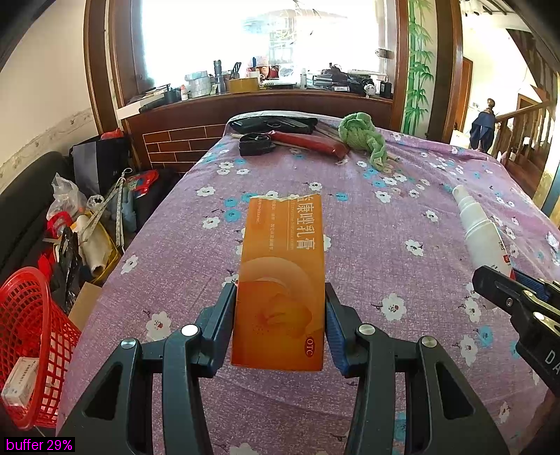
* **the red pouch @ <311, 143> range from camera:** 36 cm.
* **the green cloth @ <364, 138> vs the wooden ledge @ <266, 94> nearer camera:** The green cloth.
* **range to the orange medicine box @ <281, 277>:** 11 cm.
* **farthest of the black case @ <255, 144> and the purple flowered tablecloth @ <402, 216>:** The black case.
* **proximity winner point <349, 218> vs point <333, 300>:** Point <333, 300>.
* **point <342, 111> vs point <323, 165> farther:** Point <342, 111>.
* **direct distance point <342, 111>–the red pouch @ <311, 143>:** 40 cm.
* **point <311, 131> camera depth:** 46 cm.
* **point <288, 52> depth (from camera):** 63 cm.
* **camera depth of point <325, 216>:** 24 cm.
